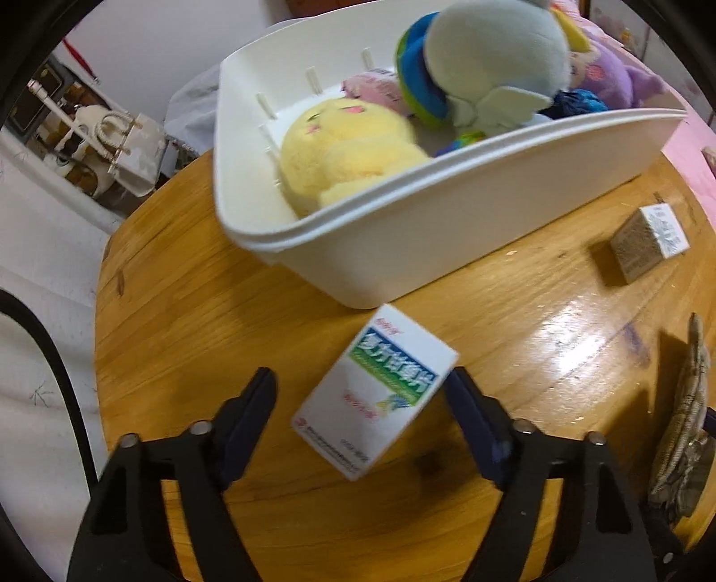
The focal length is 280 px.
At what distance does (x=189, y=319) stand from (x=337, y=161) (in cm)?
14.5

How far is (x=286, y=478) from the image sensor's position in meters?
0.12

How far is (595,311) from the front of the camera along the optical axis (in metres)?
0.11

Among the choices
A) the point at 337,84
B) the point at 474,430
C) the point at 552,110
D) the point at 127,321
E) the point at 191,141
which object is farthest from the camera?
the point at 191,141

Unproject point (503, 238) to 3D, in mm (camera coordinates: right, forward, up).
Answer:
(70, 118, 29)

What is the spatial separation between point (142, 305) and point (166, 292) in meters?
0.04

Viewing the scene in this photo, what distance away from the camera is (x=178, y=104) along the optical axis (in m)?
0.45

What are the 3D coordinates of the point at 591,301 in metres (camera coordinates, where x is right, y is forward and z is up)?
(0.127, 0.111, -0.001)

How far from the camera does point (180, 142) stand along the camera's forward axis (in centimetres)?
42.2

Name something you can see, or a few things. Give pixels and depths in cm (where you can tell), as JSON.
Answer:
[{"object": "white bin", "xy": [403, 215], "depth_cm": 6.6}, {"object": "round wooden table", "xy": [178, 314], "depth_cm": 17.1}, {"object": "white medicine box", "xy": [374, 396], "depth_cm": 9.2}, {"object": "purple plush", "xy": [618, 76]}, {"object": "yellow plush", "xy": [344, 152], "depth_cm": 10.2}, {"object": "grey-blue plush", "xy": [488, 58]}]

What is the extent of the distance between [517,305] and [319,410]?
0.342 ft

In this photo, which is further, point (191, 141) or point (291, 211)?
point (191, 141)

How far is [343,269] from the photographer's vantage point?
0.08 meters

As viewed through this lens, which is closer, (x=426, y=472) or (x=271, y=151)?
(x=426, y=472)

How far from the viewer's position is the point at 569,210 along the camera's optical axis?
0.409ft

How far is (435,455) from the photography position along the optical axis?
4.30 inches

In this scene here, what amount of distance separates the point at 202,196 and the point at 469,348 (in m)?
0.24

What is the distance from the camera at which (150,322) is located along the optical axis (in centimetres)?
17.7
